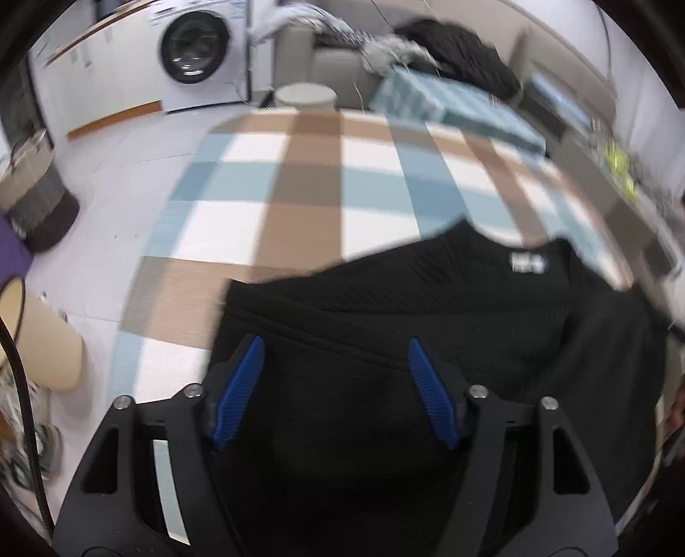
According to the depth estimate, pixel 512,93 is 1150 mm from the camera.
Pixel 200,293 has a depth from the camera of 165 mm.
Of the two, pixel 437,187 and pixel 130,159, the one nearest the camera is pixel 437,187.
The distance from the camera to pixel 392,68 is 1097 mm.
